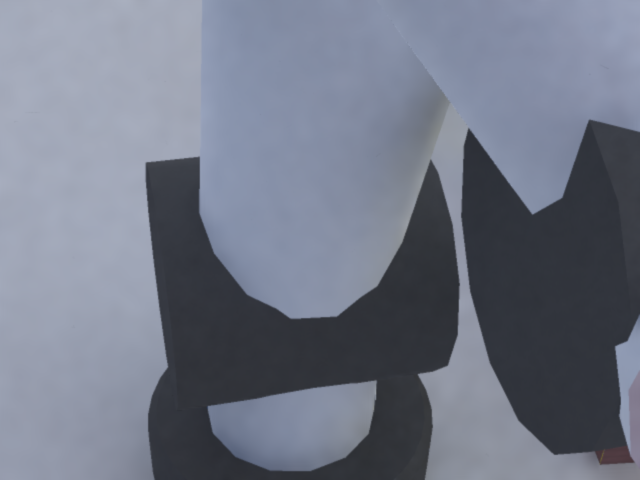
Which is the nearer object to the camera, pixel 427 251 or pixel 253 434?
pixel 427 251

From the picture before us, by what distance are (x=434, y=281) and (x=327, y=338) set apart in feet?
0.141

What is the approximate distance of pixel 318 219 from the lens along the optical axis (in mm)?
307

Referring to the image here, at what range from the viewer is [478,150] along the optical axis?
0.895 ft

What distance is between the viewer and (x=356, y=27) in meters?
0.236

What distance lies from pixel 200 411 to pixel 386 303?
0.125m

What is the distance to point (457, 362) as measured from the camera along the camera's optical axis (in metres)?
0.529

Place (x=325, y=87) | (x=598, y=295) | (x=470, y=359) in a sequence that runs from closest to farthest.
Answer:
(x=598, y=295)
(x=325, y=87)
(x=470, y=359)

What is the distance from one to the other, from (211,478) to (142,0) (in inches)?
19.93

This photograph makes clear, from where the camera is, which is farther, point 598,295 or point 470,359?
point 470,359

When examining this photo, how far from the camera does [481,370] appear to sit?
52.5cm

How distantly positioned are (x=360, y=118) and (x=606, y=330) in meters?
0.087

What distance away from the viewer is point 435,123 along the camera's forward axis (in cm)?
29.5

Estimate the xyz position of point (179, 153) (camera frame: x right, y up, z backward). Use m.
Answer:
(-0.090, 0.055, -0.666)

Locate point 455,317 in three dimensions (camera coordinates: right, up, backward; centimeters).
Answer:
(4.9, -2.8, -37.8)

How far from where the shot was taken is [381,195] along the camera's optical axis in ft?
1.001

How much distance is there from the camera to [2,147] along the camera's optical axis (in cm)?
66.6

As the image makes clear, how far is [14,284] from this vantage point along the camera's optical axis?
566 mm

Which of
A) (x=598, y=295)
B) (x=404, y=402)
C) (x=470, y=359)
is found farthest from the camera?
(x=470, y=359)

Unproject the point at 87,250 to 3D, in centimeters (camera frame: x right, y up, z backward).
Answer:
(-13.1, -0.6, -59.0)

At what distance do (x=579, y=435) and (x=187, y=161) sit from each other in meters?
0.206

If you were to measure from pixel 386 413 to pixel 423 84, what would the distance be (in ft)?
0.731

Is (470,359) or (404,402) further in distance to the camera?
(470,359)
